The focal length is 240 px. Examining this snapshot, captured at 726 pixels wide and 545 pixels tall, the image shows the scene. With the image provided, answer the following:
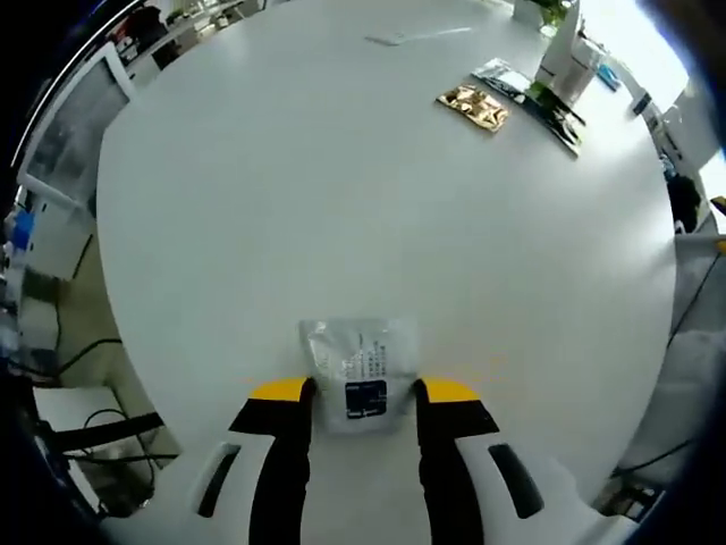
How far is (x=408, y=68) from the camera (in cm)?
18.3

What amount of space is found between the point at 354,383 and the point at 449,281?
0.076m

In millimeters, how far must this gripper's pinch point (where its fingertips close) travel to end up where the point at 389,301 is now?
38

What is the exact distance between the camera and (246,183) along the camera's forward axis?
149 mm

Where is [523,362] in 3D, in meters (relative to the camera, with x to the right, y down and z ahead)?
(0.097, 0.057, 0.119)

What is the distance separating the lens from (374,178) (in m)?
0.147

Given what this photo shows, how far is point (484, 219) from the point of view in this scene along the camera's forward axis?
0.461 ft

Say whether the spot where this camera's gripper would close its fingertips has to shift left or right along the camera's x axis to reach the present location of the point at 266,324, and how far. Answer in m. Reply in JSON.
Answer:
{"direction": "left", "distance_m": 0.055}

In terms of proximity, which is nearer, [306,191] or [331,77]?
[306,191]

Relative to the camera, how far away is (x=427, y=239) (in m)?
0.137

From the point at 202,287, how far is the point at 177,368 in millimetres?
63

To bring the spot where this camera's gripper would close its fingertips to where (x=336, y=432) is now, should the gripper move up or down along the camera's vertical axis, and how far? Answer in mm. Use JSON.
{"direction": "down", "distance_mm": 35}

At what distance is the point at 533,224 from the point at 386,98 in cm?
15.7

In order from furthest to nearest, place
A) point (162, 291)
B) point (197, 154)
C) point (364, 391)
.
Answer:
point (197, 154) → point (162, 291) → point (364, 391)

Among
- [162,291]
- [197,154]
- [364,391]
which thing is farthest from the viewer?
[197,154]

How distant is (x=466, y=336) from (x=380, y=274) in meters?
0.061

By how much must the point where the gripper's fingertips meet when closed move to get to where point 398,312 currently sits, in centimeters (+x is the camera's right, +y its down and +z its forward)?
(2.0, -2.8, 0.4)

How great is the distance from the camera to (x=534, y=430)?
0.106 m

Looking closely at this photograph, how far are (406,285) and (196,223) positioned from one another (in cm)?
15.4

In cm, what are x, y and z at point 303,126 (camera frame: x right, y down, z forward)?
(-5.0, -11.5, 16.1)

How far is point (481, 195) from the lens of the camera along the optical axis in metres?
0.145

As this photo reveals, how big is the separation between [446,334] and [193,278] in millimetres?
165

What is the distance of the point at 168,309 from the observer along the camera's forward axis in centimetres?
12.8

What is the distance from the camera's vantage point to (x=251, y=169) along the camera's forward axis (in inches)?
5.98

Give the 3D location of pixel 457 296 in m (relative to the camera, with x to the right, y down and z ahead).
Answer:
(0.051, 0.014, 0.129)

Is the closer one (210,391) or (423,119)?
(210,391)
